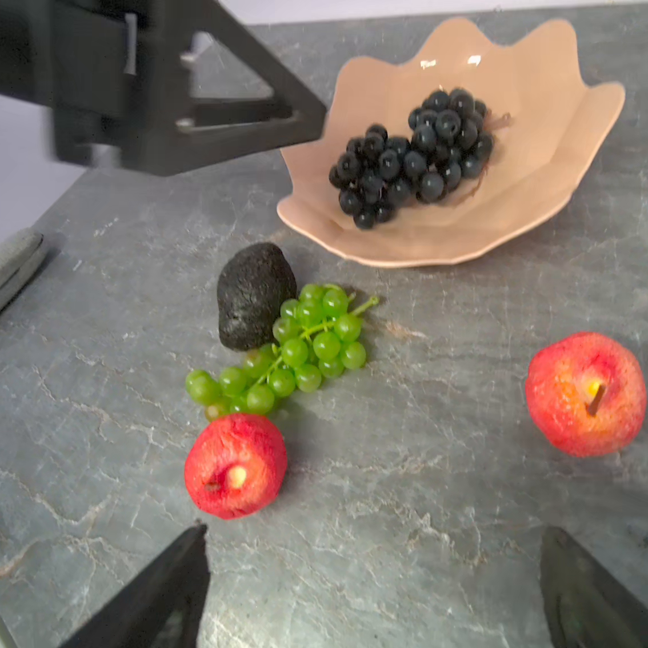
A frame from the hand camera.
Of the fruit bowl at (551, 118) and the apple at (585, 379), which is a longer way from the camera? the fruit bowl
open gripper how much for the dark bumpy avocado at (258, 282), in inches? 2.3 in
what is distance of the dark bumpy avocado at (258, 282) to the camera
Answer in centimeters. 28.5 cm
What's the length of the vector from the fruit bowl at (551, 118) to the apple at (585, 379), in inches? 8.1 in
